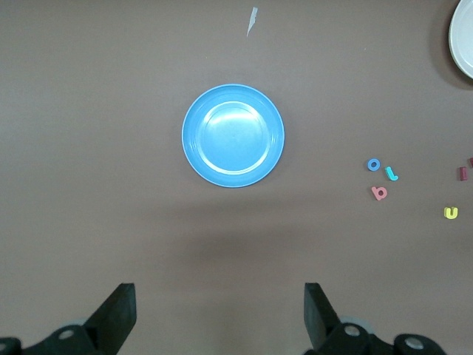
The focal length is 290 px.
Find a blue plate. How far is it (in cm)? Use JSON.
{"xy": [232, 127], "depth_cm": 56.9}
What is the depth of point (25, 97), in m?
0.57
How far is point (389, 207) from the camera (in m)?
0.59
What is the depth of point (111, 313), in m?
0.12
